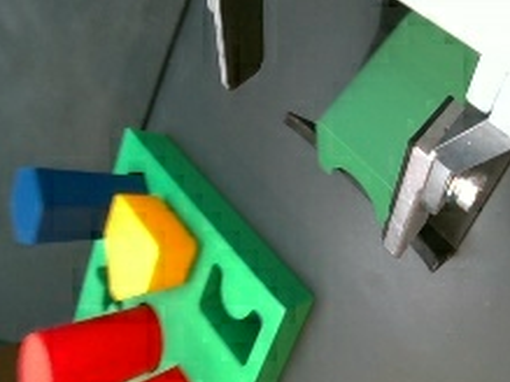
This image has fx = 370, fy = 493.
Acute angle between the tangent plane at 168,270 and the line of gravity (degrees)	1
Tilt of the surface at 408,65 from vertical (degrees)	53
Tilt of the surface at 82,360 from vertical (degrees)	0
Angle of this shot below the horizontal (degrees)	53
